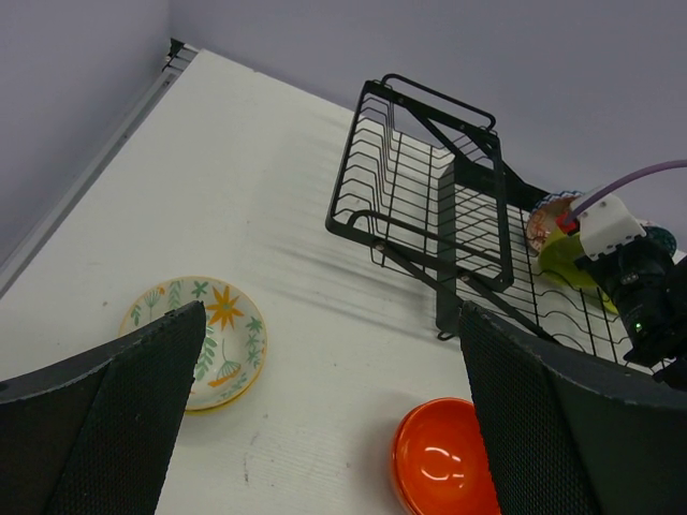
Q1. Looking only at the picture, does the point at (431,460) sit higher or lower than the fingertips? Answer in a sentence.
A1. The point at (431,460) is lower in the picture.

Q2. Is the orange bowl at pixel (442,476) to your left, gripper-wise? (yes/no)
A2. No

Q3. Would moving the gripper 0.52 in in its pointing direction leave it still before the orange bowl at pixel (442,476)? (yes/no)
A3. Yes

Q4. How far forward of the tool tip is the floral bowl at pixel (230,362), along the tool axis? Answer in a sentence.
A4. The approach-axis offset between the TCP and the floral bowl at pixel (230,362) is 4 in.

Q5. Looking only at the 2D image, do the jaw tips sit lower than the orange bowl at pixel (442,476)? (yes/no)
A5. No.

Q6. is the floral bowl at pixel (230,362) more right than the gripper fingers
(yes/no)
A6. No

